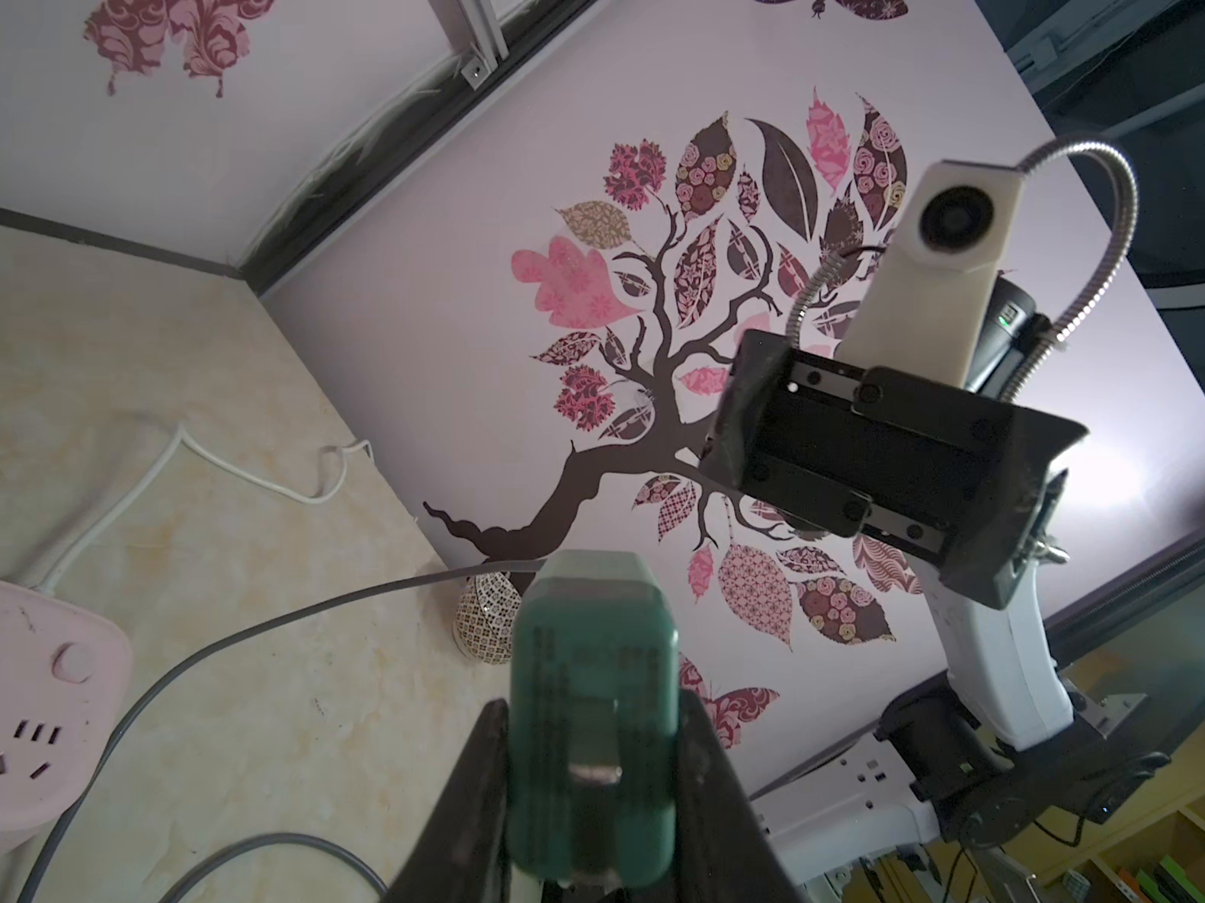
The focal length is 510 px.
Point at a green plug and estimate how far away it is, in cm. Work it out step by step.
Location: (588, 712)
Edge pixels: (508, 716), (677, 722)
Apparent size = √((677 - 508)² + (722 - 716)²) = 169 px
Real size ≈ 2.6 cm
Depth = focal length × real size / apparent size = 510 × 2.6 / 169 = 7.8 cm
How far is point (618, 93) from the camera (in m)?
0.676
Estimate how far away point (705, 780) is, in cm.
7.1
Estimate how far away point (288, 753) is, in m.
0.352
